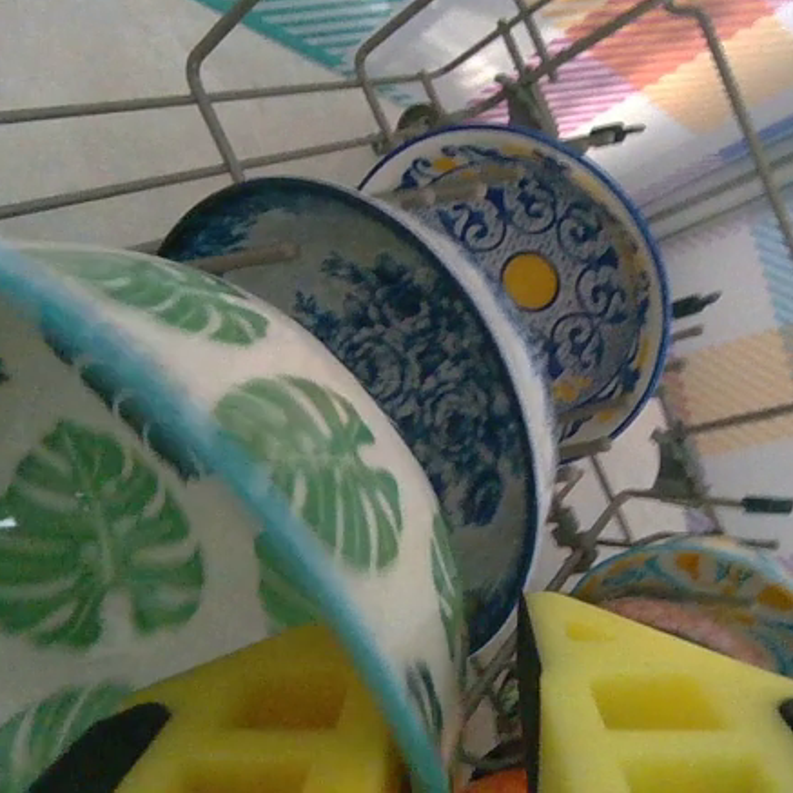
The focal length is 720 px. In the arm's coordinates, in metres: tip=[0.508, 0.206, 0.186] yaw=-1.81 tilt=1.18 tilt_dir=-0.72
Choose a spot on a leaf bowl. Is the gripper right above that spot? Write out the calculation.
Leaf bowl: pixel (107, 503)
Spot straight below the gripper: (25, 690)
Offset right in the picture ≈ -0.024 m (measured parallel to the ground, though from here the point appears right of the landing spot)
Offset up in the picture ≈ 0.026 m
Picture right, in the arm's axes = (cos(yaw), sin(yaw)) = (cos(-1.81), sin(-1.81)) = (-0.237, -0.972)
Picture up, in the arm's axes = (-sin(yaw), cos(yaw)) = (0.972, -0.237)
Move = offset right · picture right + offset up · picture up = -0.024 · (-0.237, -0.972) + 0.026 · (0.972, -0.237) = (0.031, 0.017) m
New position = tip + move = (0.508, 0.206) + (0.031, 0.017) = (0.539, 0.223) m
Length of the move = √(0.031² + 0.017²) = 0.035 m
Lined up (within 0.02 m)? 0.035 ≥ 0.02, so no
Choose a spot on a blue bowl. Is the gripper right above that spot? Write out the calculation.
Blue bowl: pixel (389, 331)
Spot straight below the gripper: (25, 690)
Offset right in the picture ≈ 0.036 m
Offset up in the picture ≈ 0.087 m
Picture right, in the arm's axes = (cos(yaw), sin(yaw)) = (cos(-1.81), sin(-1.81)) = (-0.237, -0.972)
Picture up, in the arm's axes = (-sin(yaw), cos(yaw)) = (0.972, -0.237)
Move = offset right · picture right + offset up · picture up = 0.036 · (-0.237, -0.972) + 0.087 · (0.972, -0.237) = (0.076, -0.056) m
New position = tip + move = (0.508, 0.206) + (0.076, -0.056) = (0.584, 0.150) m
Length of the move = √(0.076² + (-0.056)²) = 0.094 m
Lined up (within 0.02 m)? 0.094 ≥ 0.02, so no
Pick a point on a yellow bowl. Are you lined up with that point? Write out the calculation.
Yellow bowl: pixel (550, 287)
Spot straight below the gripper: (25, 690)
Offset right in the picture ≈ 0.118 m
Offset up in the picture ≈ 0.143 m
Picture right, in the arm's axes = (cos(yaw), sin(yaw)) = (cos(-1.81), sin(-1.81)) = (-0.237, -0.972)
Picture up, in the arm's axes = (-sin(yaw), cos(yaw)) = (0.972, -0.237)
Move = offset right · picture right + offset up · picture up = 0.118 · (-0.237, -0.972) + 0.143 · (0.972, -0.237) = (0.111, -0.149) m
New position = tip + move = (0.508, 0.206) + (0.111, -0.149) = (0.619, 0.057) m
Length of the move = √(0.111² + (-0.149)²) = 0.186 m
Lined up (within 0.02 m)? 0.186 ≥ 0.02, so no
